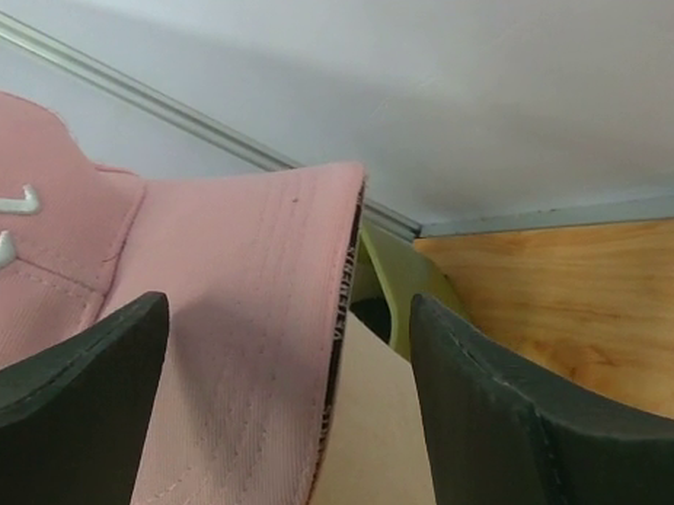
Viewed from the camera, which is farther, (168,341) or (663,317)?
(663,317)

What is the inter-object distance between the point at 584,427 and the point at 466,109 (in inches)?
19.89

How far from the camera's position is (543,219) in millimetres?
684

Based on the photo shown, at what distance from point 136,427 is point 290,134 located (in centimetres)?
70.8

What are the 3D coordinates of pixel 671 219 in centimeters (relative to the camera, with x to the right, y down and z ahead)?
(29.8, -3.0, 51.4)

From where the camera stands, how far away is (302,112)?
707 millimetres

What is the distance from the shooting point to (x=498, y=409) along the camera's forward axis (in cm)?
8.2

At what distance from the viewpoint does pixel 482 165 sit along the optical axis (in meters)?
0.64

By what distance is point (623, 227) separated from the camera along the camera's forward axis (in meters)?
0.56

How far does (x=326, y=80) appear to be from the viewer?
1.944 ft

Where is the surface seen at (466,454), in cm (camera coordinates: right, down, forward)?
(2.2, 3.5, 9.9)

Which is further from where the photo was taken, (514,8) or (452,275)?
(452,275)

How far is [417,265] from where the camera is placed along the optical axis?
73.1cm

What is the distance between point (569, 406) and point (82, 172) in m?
0.17

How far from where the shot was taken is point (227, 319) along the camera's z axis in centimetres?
14.5

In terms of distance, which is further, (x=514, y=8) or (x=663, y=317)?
(x=663, y=317)

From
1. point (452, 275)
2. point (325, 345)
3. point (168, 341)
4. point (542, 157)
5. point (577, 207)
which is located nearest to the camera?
point (325, 345)

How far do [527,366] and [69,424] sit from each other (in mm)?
76

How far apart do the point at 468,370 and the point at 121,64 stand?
825mm

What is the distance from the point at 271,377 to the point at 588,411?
74 millimetres

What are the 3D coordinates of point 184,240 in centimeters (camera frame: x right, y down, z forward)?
(-4.6, -0.4, 17.0)

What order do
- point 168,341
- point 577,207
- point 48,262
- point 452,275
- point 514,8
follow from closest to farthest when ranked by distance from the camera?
point 168,341 → point 48,262 → point 514,8 → point 577,207 → point 452,275

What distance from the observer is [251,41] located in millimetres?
568
